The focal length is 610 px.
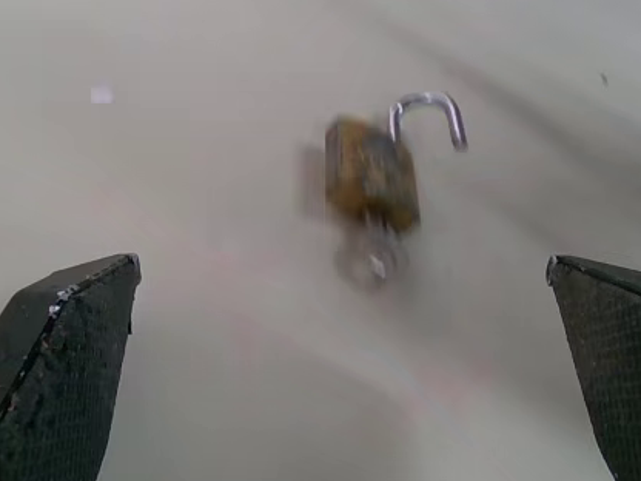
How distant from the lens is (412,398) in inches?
4.51

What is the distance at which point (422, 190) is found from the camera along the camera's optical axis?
0.149 m

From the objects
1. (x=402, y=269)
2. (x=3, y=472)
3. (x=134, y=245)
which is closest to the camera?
(x=3, y=472)

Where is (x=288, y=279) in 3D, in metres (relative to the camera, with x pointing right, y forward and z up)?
(-0.006, 0.120, -0.008)

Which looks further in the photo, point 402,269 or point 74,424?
point 402,269

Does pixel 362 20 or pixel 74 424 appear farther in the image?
pixel 362 20

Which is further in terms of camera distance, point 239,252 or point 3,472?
point 239,252

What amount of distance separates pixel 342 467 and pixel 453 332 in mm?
40

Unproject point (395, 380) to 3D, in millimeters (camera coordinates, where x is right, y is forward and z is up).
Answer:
(14, 116, -26)

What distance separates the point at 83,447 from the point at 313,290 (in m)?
0.057

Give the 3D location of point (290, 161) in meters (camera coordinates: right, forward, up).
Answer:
(-0.007, 0.138, 0.018)

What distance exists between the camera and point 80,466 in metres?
0.072

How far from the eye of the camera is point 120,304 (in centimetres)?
8.8

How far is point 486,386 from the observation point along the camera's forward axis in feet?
0.396

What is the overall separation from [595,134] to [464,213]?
8.6 centimetres

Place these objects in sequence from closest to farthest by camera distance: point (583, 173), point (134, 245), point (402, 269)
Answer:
point (134, 245)
point (402, 269)
point (583, 173)

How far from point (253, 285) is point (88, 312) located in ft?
0.137

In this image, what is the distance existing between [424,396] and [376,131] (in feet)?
0.220

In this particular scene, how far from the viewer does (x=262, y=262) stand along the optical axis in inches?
4.70

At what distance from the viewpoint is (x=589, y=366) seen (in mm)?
92

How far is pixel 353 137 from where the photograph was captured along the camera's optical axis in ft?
0.478

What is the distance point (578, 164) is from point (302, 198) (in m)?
0.101

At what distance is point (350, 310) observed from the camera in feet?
0.398
